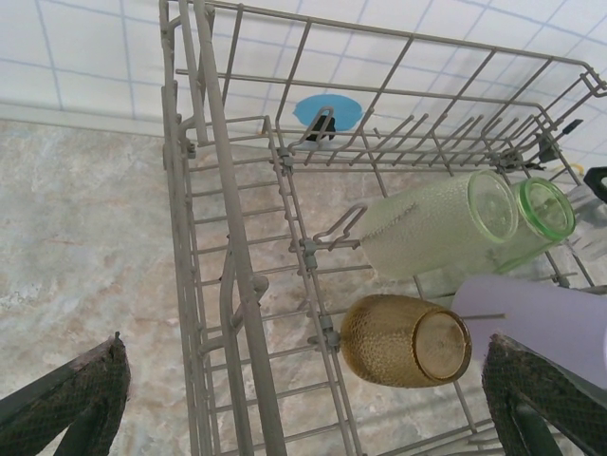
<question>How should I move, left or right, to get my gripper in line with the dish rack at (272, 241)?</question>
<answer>left</answer>
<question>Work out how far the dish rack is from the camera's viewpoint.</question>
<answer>approximately 387 millimetres</answer>
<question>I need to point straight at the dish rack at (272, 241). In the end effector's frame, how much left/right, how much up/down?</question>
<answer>left: 33 millimetres, down: 116 millimetres</answer>
